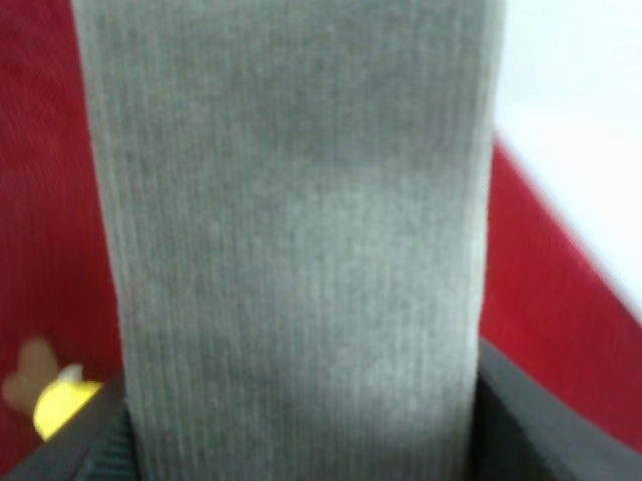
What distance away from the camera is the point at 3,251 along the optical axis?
0.290m

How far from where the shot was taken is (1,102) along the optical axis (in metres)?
0.316

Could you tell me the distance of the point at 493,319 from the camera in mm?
342

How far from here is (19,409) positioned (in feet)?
0.870
